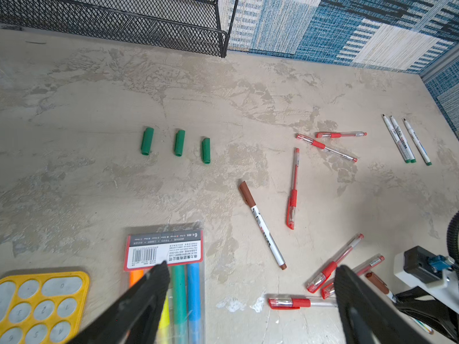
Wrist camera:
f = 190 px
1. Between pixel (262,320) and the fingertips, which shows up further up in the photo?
The fingertips
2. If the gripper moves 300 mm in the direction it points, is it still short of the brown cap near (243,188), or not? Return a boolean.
False
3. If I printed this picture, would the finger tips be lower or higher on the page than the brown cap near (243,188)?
Lower
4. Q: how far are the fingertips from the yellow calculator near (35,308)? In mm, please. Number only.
260
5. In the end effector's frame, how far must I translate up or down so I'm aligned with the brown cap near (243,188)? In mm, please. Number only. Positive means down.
84
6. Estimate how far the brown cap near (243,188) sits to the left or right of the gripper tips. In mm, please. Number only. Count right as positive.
-15
